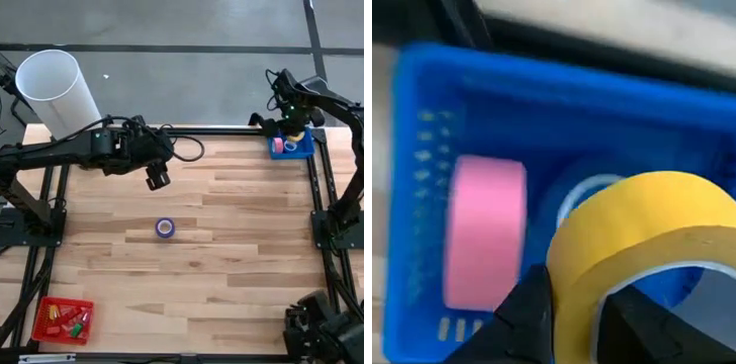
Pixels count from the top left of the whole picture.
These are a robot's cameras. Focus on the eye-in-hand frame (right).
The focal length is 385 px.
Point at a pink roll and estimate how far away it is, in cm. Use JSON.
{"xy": [483, 231], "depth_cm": 12.8}
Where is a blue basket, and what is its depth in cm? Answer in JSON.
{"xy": [418, 178], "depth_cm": 13.0}
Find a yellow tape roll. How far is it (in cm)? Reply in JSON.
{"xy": [672, 238], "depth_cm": 7.8}
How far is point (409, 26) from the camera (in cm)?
15.6
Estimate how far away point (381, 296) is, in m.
0.20
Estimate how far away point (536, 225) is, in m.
0.19
